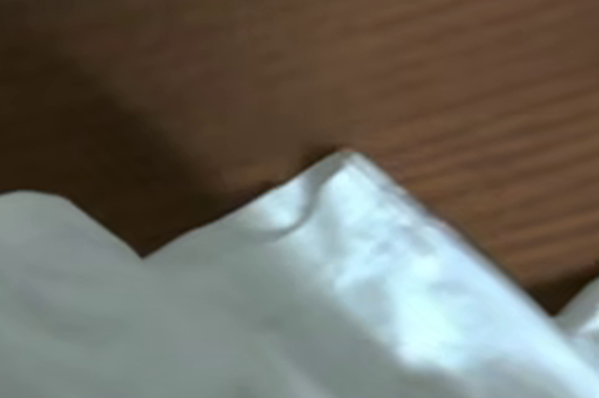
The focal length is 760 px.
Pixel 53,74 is 0.0 cm above the tabletop.
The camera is 20.3 cm above the tabletop.
